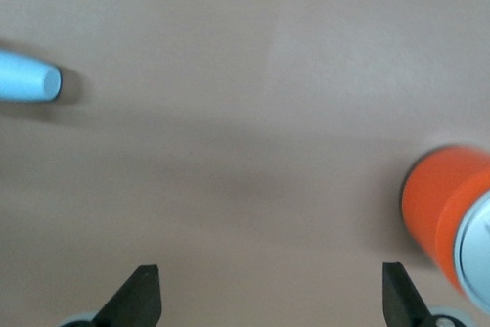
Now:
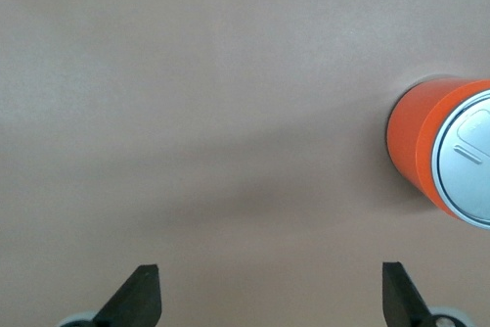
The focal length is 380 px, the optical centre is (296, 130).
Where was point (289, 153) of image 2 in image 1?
[305, 166]
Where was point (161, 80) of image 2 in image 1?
[208, 51]
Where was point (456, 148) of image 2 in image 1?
[488, 224]
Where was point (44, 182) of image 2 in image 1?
[51, 107]
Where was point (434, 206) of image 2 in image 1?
[424, 266]
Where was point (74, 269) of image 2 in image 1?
[48, 204]
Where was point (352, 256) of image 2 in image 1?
[328, 287]
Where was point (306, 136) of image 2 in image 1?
[328, 156]
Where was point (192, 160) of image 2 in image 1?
[208, 138]
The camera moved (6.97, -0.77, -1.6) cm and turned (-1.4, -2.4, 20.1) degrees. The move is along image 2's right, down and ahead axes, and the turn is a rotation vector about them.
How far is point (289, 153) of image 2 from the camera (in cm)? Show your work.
In image 1: (305, 166)
Lens distortion: small
Without the rotation = (305, 166) rotated by (1.4, 2.4, -20.1) degrees = (331, 149)
Shift in x = 331 - 289 = 42 px
Pixels from centre = 331 - 296 = 35 px
Depth = (focal length * move right - pixels from centre * move ahead) / shift = (380 * 6.97 - 35 * (-1.6)) / 42 = (2648.6 - (-56)) / 42 = 2704.6 / 42 = 64.4 cm
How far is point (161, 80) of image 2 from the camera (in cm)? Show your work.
In image 1: (208, 51)
Lens distortion: small
Without the rotation = (208, 51) rotated by (1.4, 2.4, -20.1) degrees = (201, 74)
Shift in x = 201 - 161 = 40 px
Pixels from centre = 201 - 296 = -95 px
Depth = (focal length * move right - pixels from centre * move ahead) / shift = (380 * 6.97 - (-95) * (-1.6)) / 40 = (2648.6 - 152) / 40 = 2496.6 / 40 = 62.4 cm
